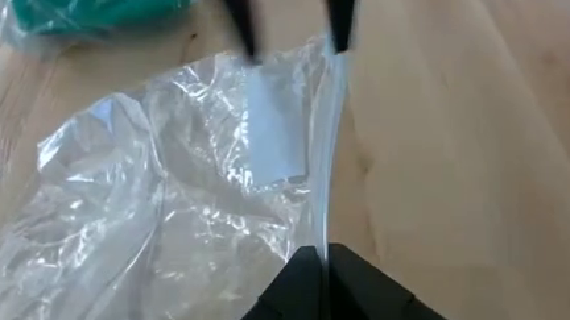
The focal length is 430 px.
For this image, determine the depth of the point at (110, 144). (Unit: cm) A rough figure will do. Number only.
21
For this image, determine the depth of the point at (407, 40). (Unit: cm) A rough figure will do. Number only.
25
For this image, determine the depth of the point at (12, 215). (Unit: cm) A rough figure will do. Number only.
19
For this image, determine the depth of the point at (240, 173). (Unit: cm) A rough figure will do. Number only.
19
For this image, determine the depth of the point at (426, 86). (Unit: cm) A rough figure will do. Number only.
22
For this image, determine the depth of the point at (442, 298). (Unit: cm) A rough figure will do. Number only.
15
